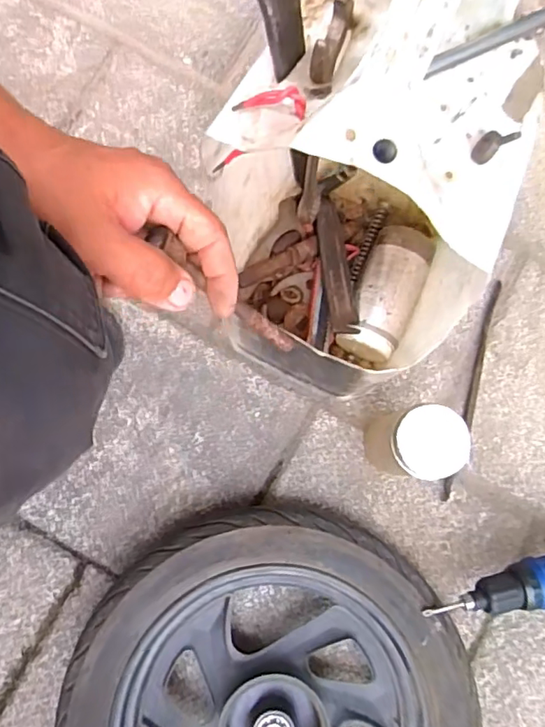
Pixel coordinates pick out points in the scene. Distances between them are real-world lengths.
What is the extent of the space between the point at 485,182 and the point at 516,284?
29.3 centimetres

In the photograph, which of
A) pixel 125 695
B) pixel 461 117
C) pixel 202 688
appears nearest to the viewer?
pixel 461 117

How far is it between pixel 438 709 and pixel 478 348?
33.2 centimetres

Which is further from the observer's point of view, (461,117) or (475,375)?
(475,375)

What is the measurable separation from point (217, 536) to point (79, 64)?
1.725 feet

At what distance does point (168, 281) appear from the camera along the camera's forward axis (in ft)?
0.983

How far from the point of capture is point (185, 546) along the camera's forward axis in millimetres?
480

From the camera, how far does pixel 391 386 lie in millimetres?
569

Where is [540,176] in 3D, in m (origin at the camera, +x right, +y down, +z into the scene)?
(0.293, -0.204, 0.605)

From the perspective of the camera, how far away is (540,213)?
0.599 metres

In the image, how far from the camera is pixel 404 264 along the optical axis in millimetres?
523

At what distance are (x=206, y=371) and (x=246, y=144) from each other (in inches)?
11.04

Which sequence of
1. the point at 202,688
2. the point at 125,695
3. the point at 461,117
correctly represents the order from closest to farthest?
the point at 461,117, the point at 125,695, the point at 202,688

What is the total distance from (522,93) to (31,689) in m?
0.635

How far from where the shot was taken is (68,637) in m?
0.529

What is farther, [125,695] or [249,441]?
[249,441]

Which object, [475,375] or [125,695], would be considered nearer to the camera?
[125,695]

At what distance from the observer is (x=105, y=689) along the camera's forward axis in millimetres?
460

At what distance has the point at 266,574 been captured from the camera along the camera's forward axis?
490mm

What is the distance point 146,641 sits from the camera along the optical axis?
476mm

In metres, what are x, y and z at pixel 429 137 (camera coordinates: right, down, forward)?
(0.088, -0.127, 0.311)

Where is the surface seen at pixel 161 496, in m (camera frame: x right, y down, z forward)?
(-0.111, 0.133, 0.552)

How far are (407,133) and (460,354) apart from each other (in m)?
0.349
